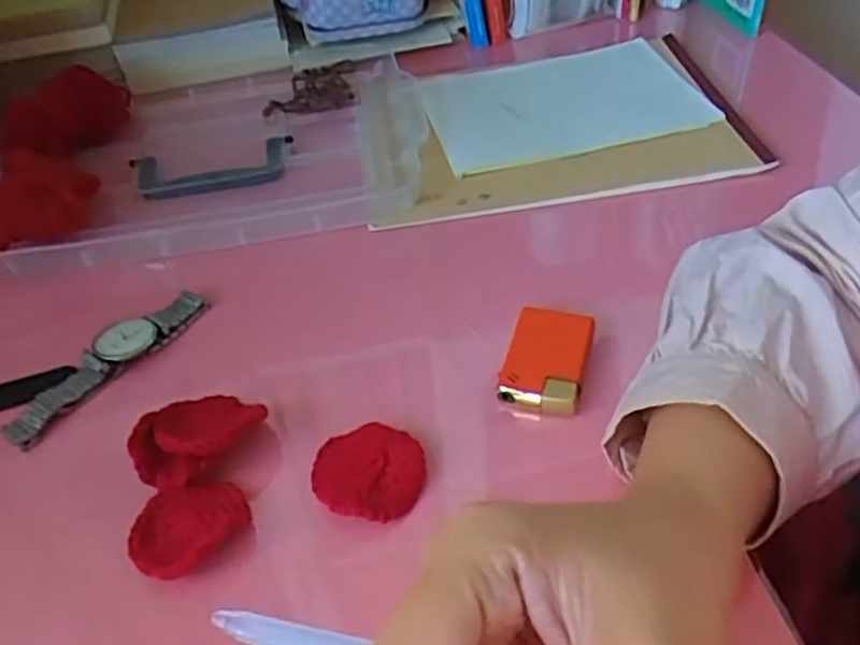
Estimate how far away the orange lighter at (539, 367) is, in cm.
35.8
